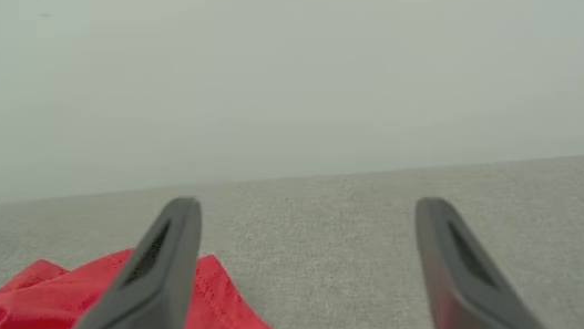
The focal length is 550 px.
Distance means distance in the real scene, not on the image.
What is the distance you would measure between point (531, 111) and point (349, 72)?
204 mm

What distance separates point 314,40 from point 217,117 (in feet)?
0.49

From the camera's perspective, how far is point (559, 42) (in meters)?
0.56

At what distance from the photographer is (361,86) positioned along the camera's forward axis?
61.1cm

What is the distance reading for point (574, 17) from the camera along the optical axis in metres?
0.55

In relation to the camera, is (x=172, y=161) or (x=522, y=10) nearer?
(x=522, y=10)

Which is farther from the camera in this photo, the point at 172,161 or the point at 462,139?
the point at 172,161

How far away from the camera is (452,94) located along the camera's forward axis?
598 millimetres

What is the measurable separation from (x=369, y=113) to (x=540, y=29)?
19.7 cm

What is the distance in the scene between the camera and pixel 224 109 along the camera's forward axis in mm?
647

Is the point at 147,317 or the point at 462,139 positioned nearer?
the point at 147,317

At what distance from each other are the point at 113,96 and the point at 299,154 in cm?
23.7

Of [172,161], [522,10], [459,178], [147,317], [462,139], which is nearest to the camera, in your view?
[147,317]

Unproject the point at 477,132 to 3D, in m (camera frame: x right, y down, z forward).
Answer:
(0.210, -0.037, 0.610)

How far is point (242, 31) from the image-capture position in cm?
60.8

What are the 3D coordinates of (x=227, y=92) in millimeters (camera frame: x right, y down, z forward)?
(-74, -84, 638)

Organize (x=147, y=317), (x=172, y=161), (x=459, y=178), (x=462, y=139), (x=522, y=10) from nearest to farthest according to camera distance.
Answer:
1. (x=147, y=317)
2. (x=459, y=178)
3. (x=522, y=10)
4. (x=462, y=139)
5. (x=172, y=161)

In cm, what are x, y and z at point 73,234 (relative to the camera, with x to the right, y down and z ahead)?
(-17.7, 5.7, 44.0)

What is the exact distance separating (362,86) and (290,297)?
0.35m

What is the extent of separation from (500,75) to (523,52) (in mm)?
33

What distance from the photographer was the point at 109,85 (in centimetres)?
66.0

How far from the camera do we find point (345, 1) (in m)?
0.58

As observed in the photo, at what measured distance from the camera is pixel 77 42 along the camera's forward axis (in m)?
0.64
